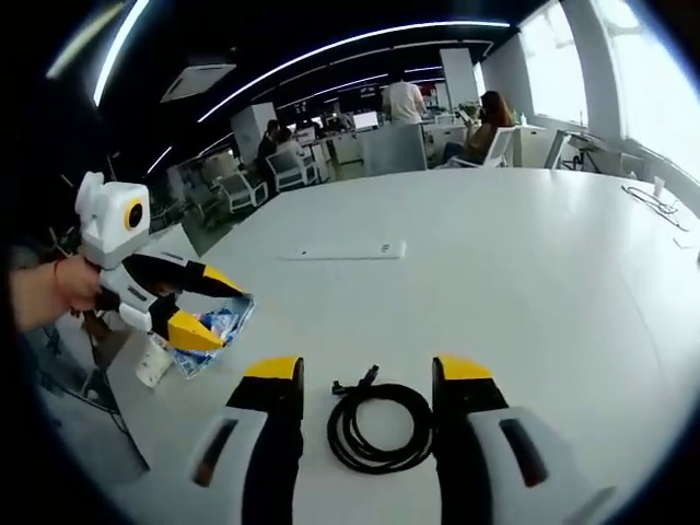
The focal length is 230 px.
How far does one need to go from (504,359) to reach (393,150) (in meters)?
1.535

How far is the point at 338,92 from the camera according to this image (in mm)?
2694

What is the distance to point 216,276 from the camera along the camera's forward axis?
0.202 meters

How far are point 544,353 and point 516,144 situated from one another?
3265mm

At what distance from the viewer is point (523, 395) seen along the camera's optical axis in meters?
0.168

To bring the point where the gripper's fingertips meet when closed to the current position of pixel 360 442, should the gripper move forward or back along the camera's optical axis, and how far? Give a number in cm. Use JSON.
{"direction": "forward", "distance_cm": 4.5}

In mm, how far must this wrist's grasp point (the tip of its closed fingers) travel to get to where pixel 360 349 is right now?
171

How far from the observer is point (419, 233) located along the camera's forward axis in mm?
489

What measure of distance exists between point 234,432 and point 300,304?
1.160ft

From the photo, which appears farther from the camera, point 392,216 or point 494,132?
point 494,132

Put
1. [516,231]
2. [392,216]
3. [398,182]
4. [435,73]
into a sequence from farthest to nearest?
[435,73] > [398,182] > [392,216] > [516,231]

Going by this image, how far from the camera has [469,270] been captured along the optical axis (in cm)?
35.5

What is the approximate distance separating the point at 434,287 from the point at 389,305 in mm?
77

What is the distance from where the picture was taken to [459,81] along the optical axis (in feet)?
12.897

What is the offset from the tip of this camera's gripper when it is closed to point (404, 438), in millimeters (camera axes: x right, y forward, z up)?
(31, 46, -128)

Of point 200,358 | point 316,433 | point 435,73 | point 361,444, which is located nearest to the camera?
point 361,444

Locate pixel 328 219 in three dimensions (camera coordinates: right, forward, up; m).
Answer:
(-0.099, 0.678, 0.107)

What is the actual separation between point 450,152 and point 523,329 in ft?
8.349

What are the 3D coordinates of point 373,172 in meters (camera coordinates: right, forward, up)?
(0.084, 1.575, 0.593)

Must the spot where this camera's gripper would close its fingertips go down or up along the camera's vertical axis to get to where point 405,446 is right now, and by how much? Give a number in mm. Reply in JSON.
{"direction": "down", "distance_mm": 129}

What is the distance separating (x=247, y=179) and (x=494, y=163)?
2961mm

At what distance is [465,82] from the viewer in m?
3.904

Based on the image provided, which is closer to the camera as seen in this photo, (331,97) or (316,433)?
(316,433)

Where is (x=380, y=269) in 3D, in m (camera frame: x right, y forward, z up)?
(0.033, 0.419, -0.026)

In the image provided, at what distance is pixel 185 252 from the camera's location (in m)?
1.702

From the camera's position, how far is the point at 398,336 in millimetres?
288

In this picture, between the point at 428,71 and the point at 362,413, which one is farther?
the point at 428,71
